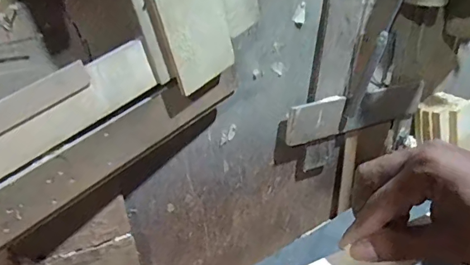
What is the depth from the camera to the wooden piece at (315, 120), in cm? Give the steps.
Edge pixels: (286, 143), (345, 97)
Real size parallel to the image plane ≈ 18.4 cm
Size in pixels = √((345 - 286)² + (143 - 97)²) = 75 px
Focal length ≈ 420 px
Depth = focal length × real size / size in pixels = 420 × 18.4 / 75 = 103.0 cm
